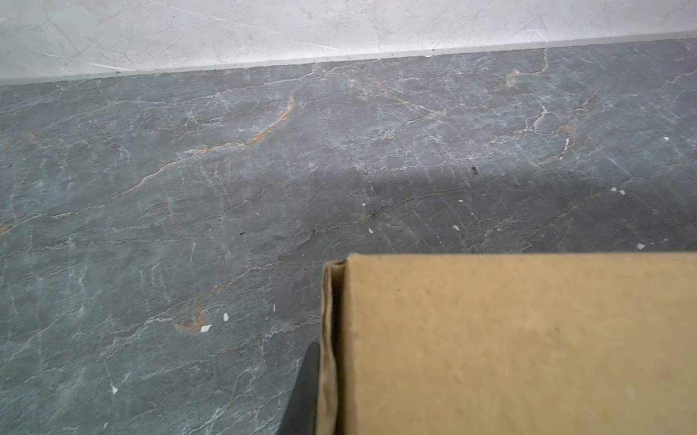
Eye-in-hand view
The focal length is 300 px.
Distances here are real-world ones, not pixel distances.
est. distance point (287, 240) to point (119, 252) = 12.9 cm.
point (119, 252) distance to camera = 22.9 cm.
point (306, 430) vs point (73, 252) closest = Point (306, 430).
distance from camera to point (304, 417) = 7.0 cm.
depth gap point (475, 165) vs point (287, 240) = 5.0 cm.
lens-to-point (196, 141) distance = 28.3 cm.
